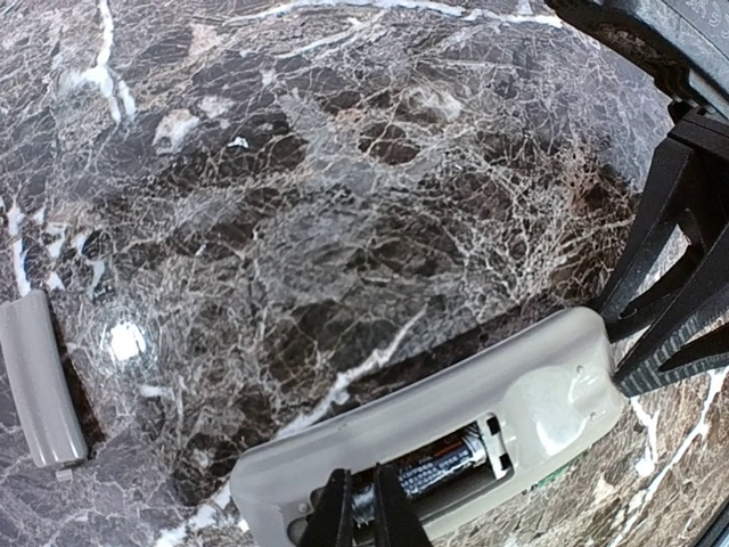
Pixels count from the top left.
<question>The batteries within 1.4 cm of the fingers' ends?
(1) Yes
(2) No</question>
<answer>(2) No</answer>
<question>Tell me the horizontal and vertical moves to align the end effector with the battery cover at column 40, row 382.
(1) 10.1 cm to the right, then 1.9 cm up
(2) 10.1 cm to the left, then 1.9 cm up</question>
<answer>(2) 10.1 cm to the left, then 1.9 cm up</answer>
<question>how far ahead along the gripper direction is the battery cover</question>
<answer>0.7 cm</answer>
